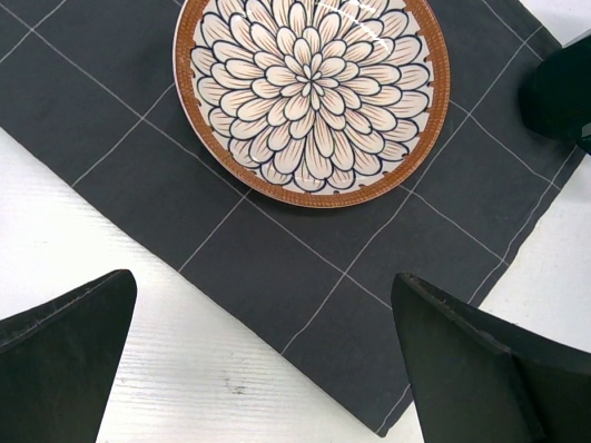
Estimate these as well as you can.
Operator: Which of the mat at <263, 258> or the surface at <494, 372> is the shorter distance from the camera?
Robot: the surface at <494, 372>
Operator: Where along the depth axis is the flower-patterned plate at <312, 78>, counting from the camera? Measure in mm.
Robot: 341 mm
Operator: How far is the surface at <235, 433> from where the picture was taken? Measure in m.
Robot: 0.317 m
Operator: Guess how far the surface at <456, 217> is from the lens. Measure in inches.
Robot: 14.3 in
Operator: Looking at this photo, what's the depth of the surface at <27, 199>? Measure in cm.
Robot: 29.9 cm
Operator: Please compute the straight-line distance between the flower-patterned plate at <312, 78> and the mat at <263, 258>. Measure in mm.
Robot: 145 mm
